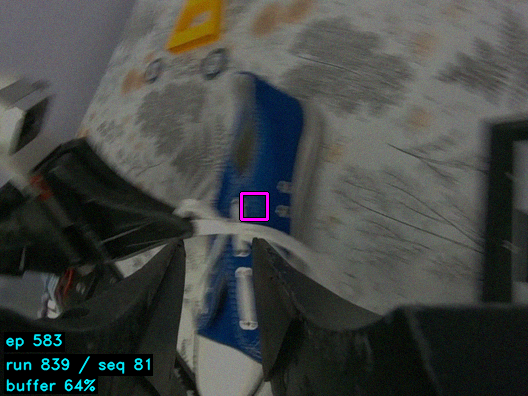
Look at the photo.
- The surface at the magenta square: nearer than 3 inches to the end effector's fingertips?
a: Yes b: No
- b
